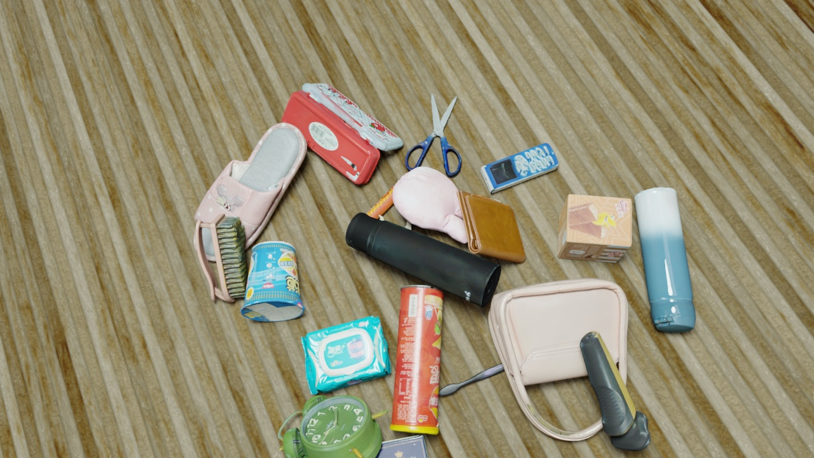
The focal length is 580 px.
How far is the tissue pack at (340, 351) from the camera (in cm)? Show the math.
Edge pixels: (305, 366), (387, 343)
Actual size across the line of sight ≈ 13.3 cm
Apparent size = √((387 - 305)² + (366 - 343)²) = 85 px
Distance from the camera = focal length · actual size / apparent size = 580 · 13.3 / 85 = 90.8 cm
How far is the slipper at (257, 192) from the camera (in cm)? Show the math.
Edge pixels: (196, 220), (300, 131)
Actual size across the line of sight ≈ 23.1 cm
Apparent size = √((300 - 196)² + (220 - 131)²) = 137 px
Distance from the camera = focal length · actual size / apparent size = 580 · 23.1 / 137 = 97.8 cm
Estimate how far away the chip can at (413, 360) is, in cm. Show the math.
Edge pixels: (419, 285), (414, 433)
Actual size across the line of sight ≈ 22.5 cm
Apparent size = √((419 - 414)² + (433 - 285)²) = 148 px
Distance from the camera = focal length · actual size / apparent size = 580 · 22.5 / 148 = 88.2 cm
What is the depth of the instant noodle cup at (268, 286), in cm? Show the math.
Edge pixels: (272, 241), (272, 322)
Actual size across the line of sight ≈ 13.0 cm
Apparent size = 322 - 241 = 81 px
Distance from the camera = focal length · actual size / apparent size = 580 · 13.0 / 81 = 93.1 cm
